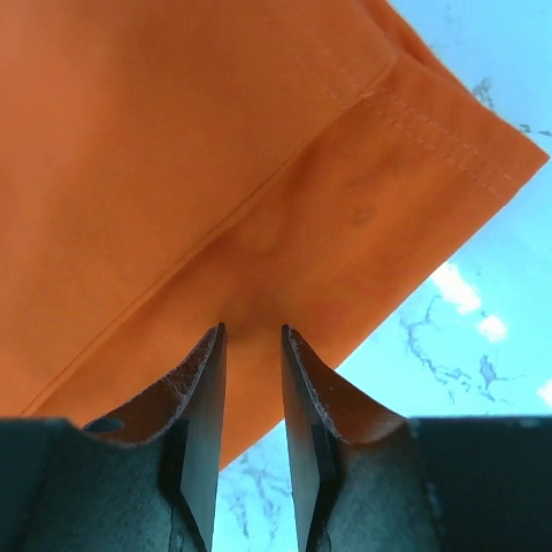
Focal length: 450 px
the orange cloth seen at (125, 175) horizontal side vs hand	left
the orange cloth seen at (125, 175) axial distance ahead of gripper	39 millimetres
